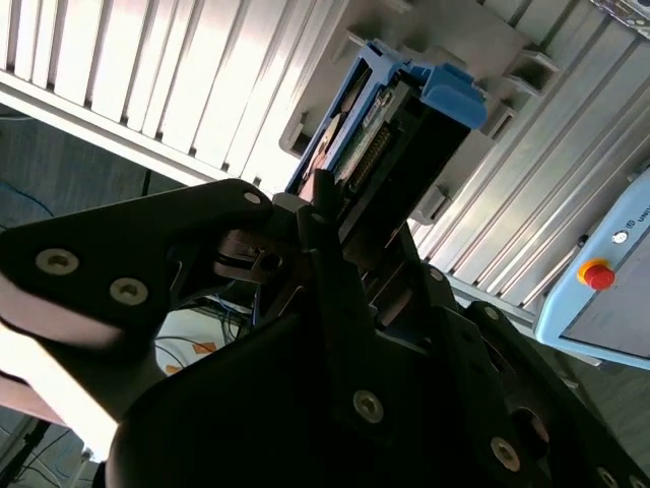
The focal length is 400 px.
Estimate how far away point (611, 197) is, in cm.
46.6
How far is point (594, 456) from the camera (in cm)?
8.2
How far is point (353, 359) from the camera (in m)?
0.074
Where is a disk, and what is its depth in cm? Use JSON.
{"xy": [391, 126], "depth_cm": 12.3}
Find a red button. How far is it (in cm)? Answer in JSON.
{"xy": [598, 276], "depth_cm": 45.5}
